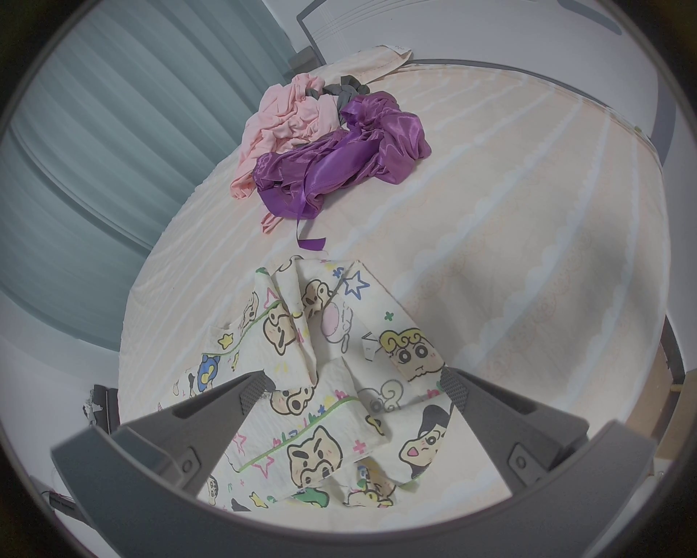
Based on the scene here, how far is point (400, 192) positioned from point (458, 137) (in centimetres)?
14.4

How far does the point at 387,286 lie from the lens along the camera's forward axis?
6.35 inches

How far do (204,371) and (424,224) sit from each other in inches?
10.95

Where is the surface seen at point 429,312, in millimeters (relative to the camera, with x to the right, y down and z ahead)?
(63, 26, 138)

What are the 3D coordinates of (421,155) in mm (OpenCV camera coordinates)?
(90, -151, 196)

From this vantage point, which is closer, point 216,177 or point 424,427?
point 424,427

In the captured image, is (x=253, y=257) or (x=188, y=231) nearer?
(x=253, y=257)

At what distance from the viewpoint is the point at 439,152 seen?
8.03 inches

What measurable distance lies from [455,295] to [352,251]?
0.11 meters

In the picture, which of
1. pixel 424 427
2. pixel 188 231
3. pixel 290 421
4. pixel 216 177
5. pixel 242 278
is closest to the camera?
pixel 424 427

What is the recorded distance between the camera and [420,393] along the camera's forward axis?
111 mm

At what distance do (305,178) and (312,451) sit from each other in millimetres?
273

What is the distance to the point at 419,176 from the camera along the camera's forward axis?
199mm

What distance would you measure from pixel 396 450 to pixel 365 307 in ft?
0.36

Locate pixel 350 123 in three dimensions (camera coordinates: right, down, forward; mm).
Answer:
(4, -302, 300)

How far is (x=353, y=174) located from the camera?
0.711 feet

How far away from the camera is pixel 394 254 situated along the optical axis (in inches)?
6.74

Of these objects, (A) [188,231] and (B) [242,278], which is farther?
(A) [188,231]

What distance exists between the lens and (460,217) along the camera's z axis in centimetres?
15.9

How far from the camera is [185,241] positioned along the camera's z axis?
1.547 feet

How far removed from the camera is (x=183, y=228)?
0.55m

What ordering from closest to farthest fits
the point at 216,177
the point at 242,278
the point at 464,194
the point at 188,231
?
the point at 464,194, the point at 242,278, the point at 188,231, the point at 216,177

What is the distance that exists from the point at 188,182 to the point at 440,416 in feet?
5.29
